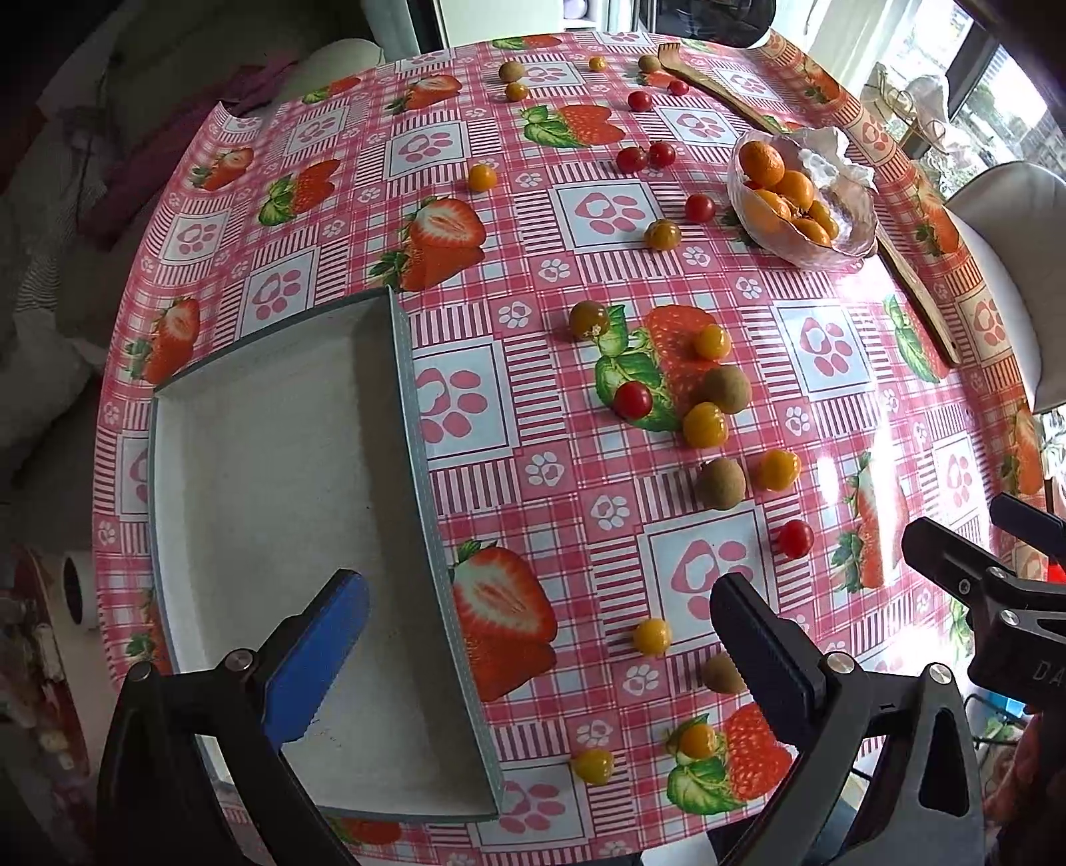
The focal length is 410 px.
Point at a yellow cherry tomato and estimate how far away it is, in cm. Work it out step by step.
Position in the image: (705, 422)
Edge pixels: (704, 402), (704, 447)
Size in the image = 447 - 402 = 45 px
True size ≈ 2.3 cm
Depth = focal length · true size / size in the image = 410 · 2.3 / 45 = 21.0 cm
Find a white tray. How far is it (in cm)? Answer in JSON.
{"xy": [290, 473], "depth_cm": 21.8}
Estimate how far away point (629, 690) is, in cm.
19.2
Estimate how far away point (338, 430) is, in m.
0.222
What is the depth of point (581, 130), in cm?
27.3
